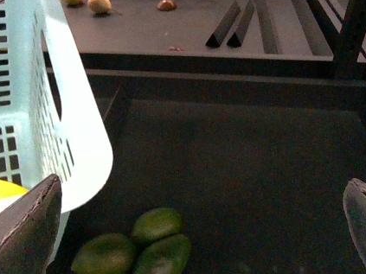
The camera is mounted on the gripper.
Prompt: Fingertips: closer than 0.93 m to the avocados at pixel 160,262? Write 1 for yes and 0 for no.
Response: 1

